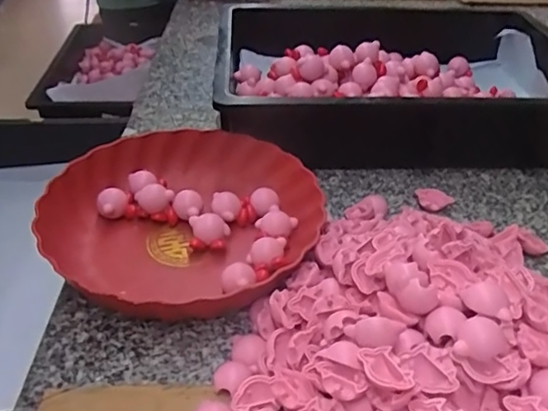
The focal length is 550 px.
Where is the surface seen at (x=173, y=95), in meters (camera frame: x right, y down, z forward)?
(-0.132, -0.145, 0.724)

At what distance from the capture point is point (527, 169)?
0.62 metres

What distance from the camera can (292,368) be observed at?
14.51 inches

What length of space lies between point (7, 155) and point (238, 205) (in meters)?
0.60

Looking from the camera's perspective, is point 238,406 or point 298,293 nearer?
point 238,406

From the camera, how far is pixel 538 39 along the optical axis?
2.341 ft

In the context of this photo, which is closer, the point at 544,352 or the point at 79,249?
the point at 544,352

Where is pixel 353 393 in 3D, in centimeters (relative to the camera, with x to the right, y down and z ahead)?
(4.8, 11.2, 33.1)

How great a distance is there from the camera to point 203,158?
0.59m

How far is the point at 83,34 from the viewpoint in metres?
1.24

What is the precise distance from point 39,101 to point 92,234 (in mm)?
614

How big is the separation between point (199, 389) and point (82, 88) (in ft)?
2.45

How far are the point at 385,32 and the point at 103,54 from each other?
0.71 metres

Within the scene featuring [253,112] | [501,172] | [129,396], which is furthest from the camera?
[501,172]

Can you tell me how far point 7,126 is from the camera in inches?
35.34

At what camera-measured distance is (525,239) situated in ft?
1.62

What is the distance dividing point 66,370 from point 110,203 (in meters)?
0.16

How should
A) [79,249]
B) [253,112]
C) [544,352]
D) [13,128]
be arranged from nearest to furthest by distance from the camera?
[544,352] → [79,249] → [253,112] → [13,128]

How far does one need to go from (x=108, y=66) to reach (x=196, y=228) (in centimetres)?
84.1

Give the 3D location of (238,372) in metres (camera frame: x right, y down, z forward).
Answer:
(-0.024, 0.114, 0.379)

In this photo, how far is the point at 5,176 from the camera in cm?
96.8

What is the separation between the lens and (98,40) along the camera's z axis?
125.0 cm

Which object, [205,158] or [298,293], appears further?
[205,158]
